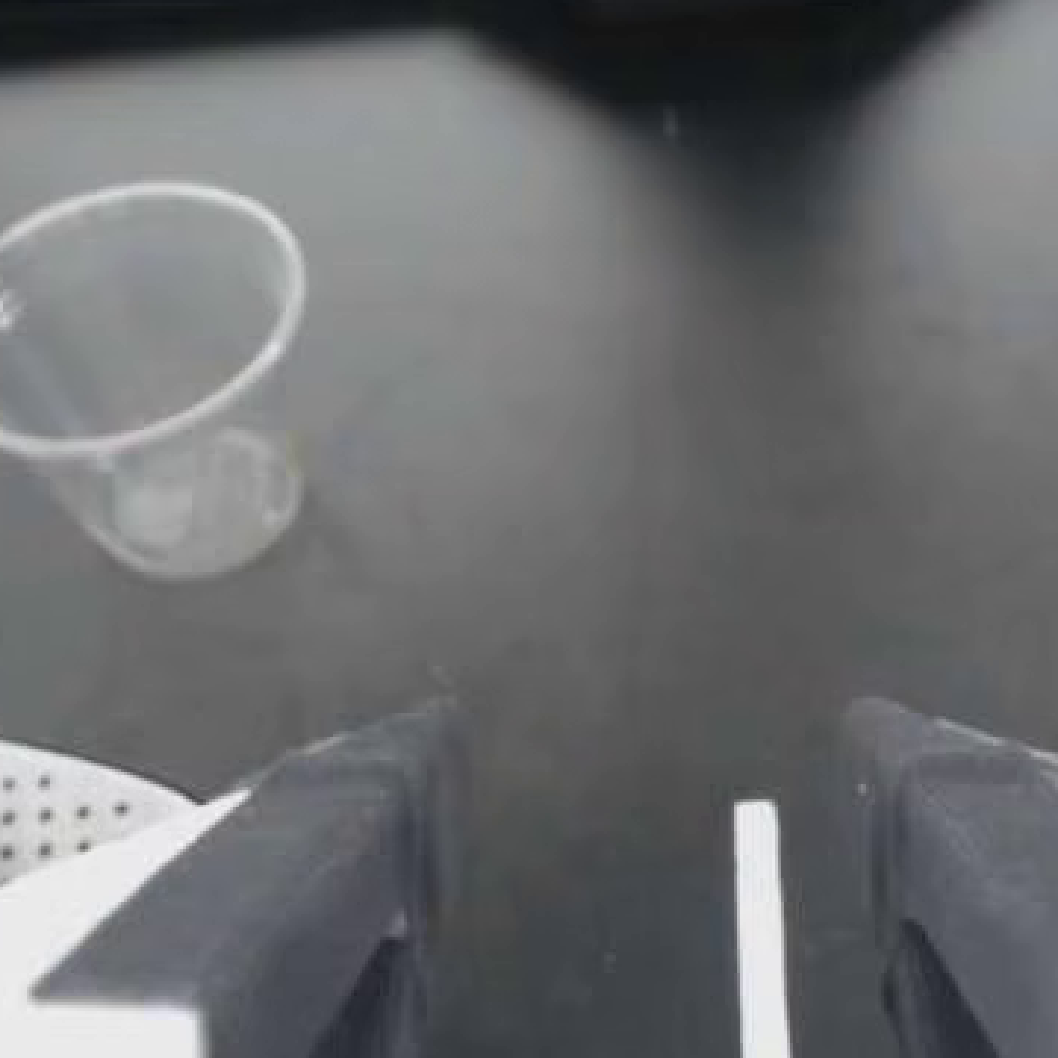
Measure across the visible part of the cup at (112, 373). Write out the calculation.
Actual size ≈ 9.1 cm
Opposite edges: (108, 553), (118, 188)
Apparent size = √((118 - 108)² + (553 - 188)²) = 365 px
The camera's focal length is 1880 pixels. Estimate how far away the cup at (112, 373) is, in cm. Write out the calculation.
Distance = focal length × actual size / apparent size = 1880 × 9.1 / 365 = 46.9 cm
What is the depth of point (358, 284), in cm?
53.6
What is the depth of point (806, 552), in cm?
46.7
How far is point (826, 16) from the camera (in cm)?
58.9
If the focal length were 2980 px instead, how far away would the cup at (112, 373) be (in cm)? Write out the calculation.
Distance = focal length × actual size / apparent size = 2980 × 9.1 / 365 = 74.3 cm
